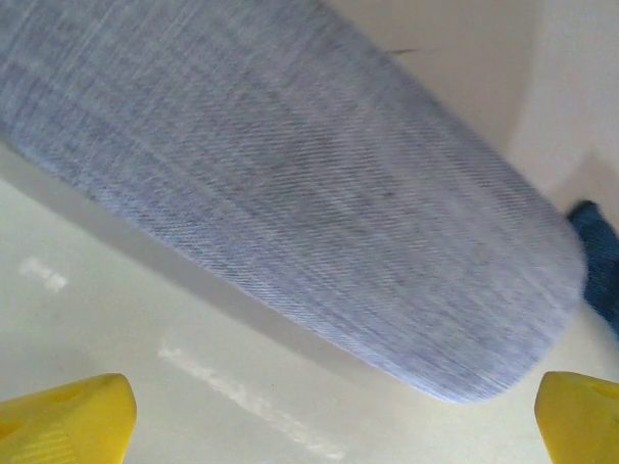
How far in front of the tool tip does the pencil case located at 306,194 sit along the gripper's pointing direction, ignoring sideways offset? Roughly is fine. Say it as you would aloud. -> fifteen millimetres
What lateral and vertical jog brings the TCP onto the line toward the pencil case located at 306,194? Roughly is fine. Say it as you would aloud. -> left six millimetres / up forty-three millimetres
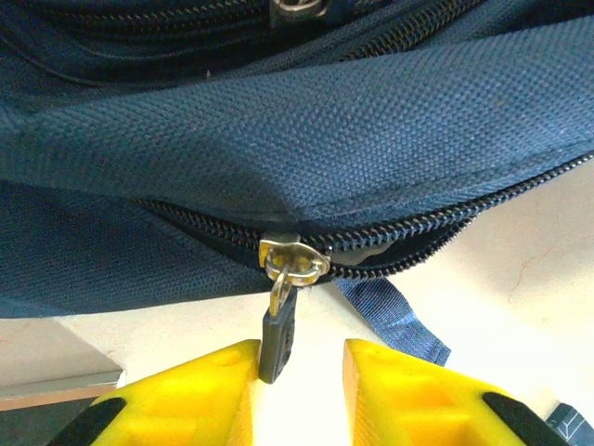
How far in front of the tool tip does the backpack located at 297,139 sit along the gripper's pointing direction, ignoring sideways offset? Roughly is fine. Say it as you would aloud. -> seven millimetres
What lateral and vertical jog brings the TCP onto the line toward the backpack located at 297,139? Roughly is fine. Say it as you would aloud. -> left two millimetres / up fifty-four millimetres
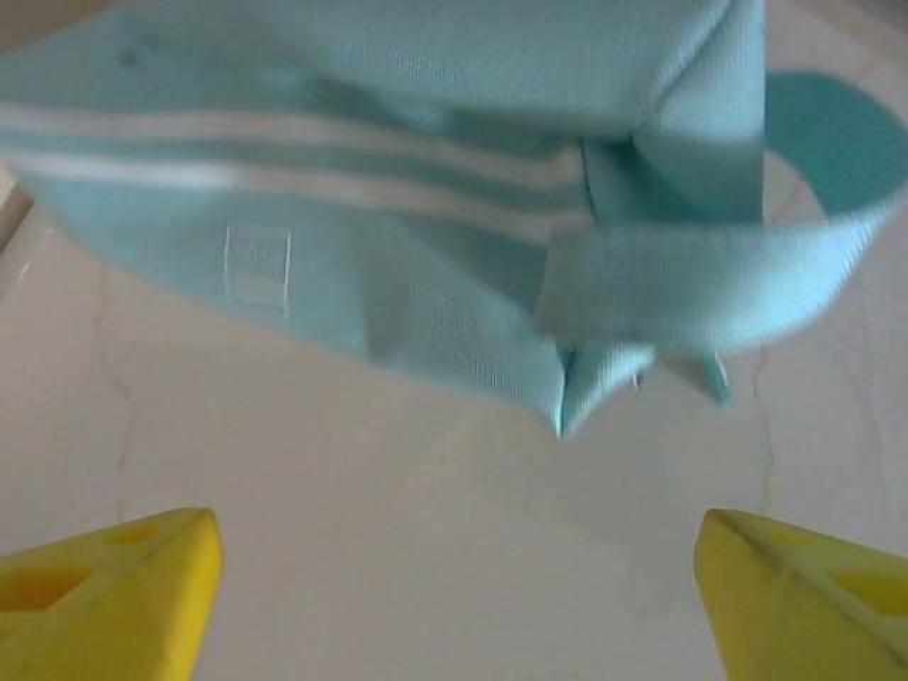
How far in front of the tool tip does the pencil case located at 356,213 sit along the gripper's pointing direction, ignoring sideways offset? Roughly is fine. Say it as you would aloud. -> seventy-one millimetres
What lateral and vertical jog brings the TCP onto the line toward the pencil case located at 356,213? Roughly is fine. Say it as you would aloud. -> left twenty-six millimetres / up thirty-eight millimetres
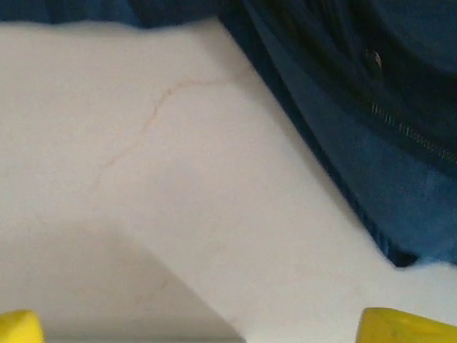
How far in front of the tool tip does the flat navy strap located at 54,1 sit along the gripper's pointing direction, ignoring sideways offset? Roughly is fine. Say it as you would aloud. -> one hundred seventy millimetres
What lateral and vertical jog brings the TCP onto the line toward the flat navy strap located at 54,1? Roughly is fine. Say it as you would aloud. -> left seventy-eight millimetres / up fifty-six millimetres
